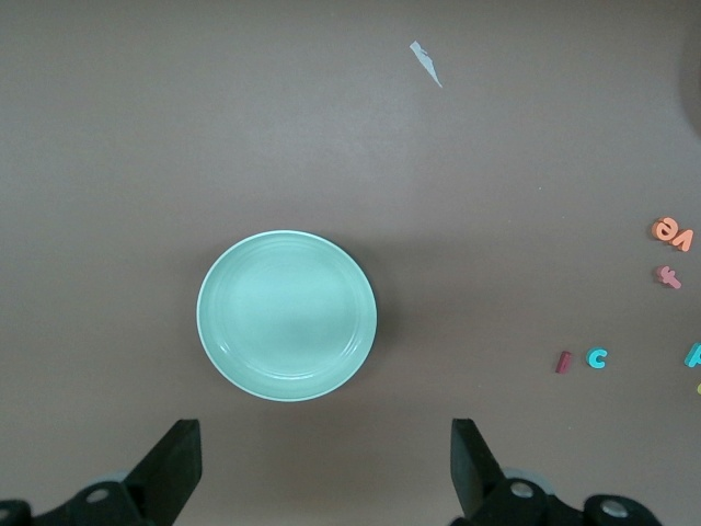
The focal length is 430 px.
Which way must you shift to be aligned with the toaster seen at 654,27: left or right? No toaster visible.
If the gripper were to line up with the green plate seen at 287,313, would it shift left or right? Left.
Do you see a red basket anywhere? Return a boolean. False
